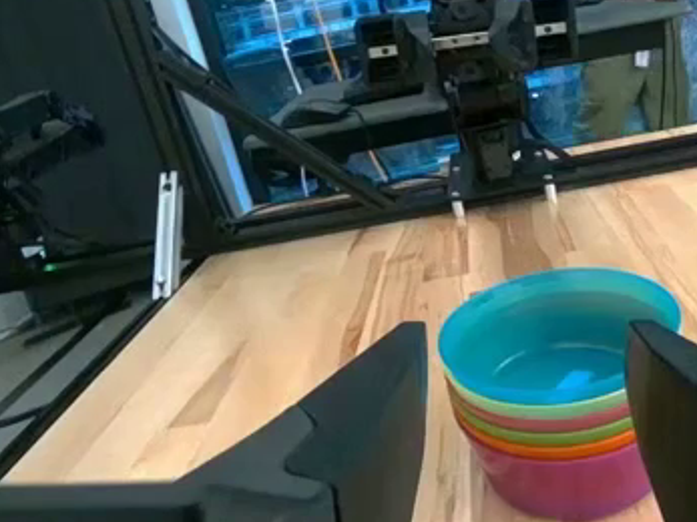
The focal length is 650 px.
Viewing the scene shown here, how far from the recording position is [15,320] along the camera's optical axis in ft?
10.571

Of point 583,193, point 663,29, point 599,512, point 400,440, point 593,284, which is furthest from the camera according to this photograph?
point 663,29

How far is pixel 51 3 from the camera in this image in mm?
3000

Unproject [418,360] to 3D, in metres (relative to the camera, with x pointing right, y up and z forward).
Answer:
(0.010, -0.014, 0.093)

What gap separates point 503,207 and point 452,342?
1.457 feet

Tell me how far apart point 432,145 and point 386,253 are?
1.761 feet

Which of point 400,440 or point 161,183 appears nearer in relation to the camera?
point 400,440

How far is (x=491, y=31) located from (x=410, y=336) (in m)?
0.495

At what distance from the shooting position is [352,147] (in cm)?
117.2

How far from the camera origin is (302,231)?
2.687 ft

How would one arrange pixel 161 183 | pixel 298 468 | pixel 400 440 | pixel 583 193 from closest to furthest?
pixel 298 468
pixel 400 440
pixel 583 193
pixel 161 183

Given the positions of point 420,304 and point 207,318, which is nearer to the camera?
point 420,304

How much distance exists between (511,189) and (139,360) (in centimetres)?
42.8

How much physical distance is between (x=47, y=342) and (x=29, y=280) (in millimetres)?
2346

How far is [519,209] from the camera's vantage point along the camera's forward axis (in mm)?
721

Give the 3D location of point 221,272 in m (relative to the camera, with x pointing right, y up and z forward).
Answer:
(-0.136, -0.012, 0.773)

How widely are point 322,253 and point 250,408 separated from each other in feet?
0.952

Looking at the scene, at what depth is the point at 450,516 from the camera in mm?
331

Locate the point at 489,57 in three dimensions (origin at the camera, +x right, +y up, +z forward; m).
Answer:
(0.122, 0.177, 0.548)

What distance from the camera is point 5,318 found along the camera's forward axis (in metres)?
3.183

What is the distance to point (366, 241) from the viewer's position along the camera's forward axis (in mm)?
748

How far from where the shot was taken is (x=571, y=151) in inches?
33.57
